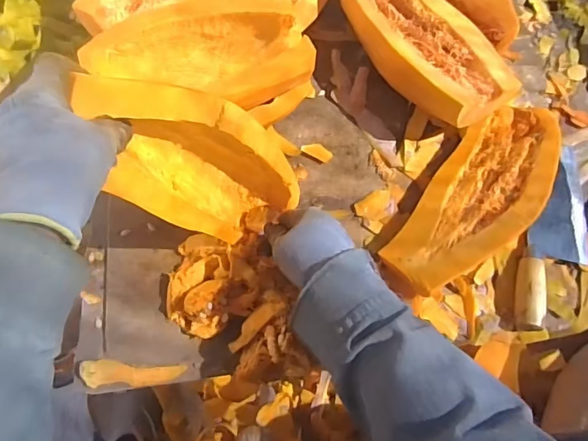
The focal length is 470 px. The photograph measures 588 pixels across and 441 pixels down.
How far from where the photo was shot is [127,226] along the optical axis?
0.526m

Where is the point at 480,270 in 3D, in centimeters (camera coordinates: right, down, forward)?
(22.3, 6.0, 58.1)

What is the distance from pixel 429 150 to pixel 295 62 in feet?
0.783

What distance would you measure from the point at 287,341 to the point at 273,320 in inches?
1.12

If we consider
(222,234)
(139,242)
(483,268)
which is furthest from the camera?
(483,268)

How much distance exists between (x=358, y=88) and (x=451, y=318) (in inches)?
12.37

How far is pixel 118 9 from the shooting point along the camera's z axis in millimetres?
559

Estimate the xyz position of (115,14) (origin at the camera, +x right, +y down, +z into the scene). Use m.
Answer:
(-0.218, -0.252, 0.558)

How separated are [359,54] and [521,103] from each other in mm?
226

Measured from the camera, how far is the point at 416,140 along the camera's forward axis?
2.029 feet

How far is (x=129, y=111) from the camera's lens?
1.137ft

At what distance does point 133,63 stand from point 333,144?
0.259 metres

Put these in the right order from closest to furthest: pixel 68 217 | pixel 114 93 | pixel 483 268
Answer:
pixel 68 217 < pixel 114 93 < pixel 483 268

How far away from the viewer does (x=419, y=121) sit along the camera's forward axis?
62.8 centimetres

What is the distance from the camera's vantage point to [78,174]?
0.294 metres

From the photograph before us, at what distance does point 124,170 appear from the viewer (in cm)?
37.0

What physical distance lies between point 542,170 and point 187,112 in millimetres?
403

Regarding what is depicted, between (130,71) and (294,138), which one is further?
(294,138)

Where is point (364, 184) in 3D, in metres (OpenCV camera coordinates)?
(0.087, -0.045, 0.594)

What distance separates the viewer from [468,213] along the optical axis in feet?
1.787

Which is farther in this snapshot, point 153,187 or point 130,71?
point 130,71

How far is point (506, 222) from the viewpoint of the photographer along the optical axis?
519 millimetres

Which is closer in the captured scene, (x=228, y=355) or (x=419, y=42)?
(x=228, y=355)
